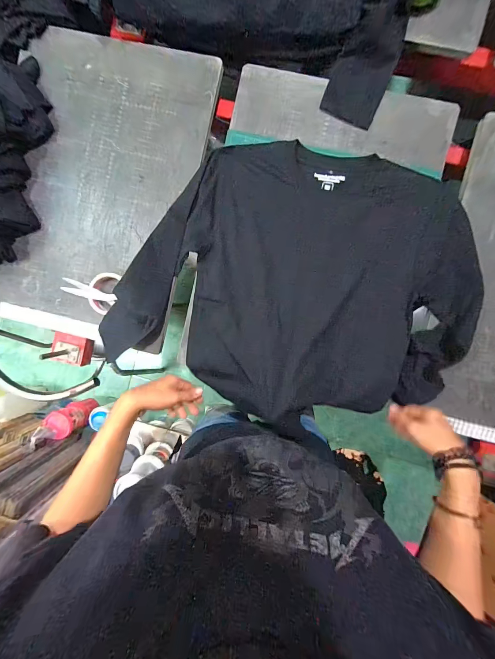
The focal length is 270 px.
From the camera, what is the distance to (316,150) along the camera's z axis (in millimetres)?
568

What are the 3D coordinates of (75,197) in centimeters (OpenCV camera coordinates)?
(-38.9, -29.9, 61.4)

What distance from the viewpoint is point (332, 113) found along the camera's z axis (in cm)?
56.5

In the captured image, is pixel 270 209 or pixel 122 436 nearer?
pixel 122 436

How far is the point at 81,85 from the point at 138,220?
1.033ft

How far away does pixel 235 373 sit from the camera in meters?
0.579

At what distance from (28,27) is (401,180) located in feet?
2.796

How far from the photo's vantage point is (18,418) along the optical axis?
1.394 m

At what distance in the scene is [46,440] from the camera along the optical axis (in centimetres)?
126.8

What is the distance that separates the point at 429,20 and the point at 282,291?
2.001ft

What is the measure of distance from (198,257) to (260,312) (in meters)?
0.176

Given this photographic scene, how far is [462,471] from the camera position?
0.400m

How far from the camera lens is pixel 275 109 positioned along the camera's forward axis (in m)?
0.575

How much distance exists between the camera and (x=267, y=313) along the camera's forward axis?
57.3 cm

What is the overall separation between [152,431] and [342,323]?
1.036m

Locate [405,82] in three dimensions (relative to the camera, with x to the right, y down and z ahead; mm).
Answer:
(325, -511, 566)

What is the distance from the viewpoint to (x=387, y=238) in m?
0.570

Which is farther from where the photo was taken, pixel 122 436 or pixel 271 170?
pixel 271 170

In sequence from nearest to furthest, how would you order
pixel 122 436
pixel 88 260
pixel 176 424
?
pixel 122 436, pixel 88 260, pixel 176 424

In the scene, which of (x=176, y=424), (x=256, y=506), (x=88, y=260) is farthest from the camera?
(x=176, y=424)

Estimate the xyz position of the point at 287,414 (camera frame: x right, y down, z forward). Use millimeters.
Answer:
(81, 172, 554)

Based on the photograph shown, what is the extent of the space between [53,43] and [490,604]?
7.862ft
